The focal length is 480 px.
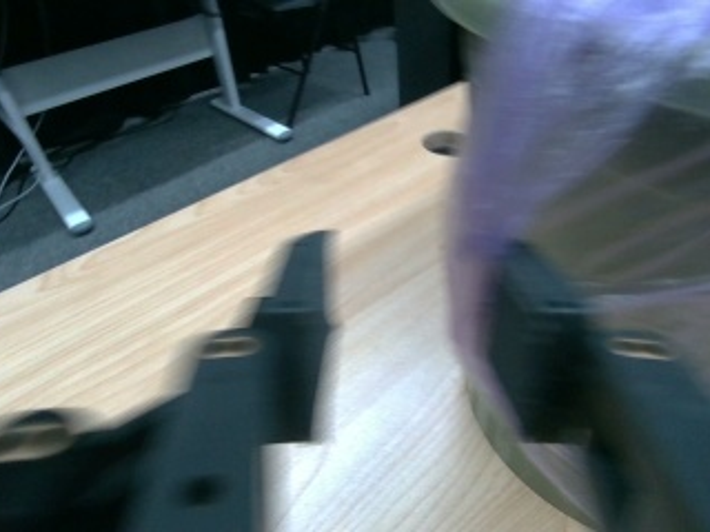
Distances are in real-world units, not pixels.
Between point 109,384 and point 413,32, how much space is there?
144.0 centimetres

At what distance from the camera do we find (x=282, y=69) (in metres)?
2.280

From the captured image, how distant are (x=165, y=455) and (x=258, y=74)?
7.735 ft

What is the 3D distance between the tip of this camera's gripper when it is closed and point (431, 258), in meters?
0.230

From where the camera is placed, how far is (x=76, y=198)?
161.7cm

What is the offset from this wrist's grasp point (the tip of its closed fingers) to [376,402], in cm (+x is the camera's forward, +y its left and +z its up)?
(14.3, 0.1, -7.0)

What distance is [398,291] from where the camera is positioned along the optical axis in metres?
0.316

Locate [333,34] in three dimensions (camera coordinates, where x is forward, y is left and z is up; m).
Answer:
(2.210, 0.095, 1.066)

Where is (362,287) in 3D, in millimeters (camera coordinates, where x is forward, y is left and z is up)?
(320, -5, -14)

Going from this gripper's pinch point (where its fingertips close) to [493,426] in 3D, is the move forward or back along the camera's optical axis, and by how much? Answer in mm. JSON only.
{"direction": "forward", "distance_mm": 118}

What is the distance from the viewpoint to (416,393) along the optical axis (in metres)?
0.257

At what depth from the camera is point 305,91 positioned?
214.1 centimetres

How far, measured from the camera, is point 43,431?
64mm

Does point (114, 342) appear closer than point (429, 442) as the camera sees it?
No

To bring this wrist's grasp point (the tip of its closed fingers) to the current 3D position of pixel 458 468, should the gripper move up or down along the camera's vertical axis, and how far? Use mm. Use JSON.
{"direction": "down", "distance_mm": 94}

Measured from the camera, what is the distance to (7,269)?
1.368 m

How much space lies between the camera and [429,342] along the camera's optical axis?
282 mm

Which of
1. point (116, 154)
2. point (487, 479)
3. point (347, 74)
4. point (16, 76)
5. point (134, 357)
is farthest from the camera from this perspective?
point (347, 74)

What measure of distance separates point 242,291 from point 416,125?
0.890 feet

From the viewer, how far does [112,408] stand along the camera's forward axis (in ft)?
0.860

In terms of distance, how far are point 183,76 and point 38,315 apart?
197.7cm

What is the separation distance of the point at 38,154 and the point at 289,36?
3.772 ft

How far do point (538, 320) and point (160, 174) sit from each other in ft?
5.926

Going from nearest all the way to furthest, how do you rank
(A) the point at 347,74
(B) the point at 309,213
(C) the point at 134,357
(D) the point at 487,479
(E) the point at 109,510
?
(E) the point at 109,510
(D) the point at 487,479
(C) the point at 134,357
(B) the point at 309,213
(A) the point at 347,74

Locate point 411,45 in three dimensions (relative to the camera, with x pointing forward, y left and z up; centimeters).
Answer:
(147.7, -17.6, 68.1)

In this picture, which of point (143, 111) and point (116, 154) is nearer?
point (116, 154)

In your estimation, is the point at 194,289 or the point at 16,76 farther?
the point at 16,76
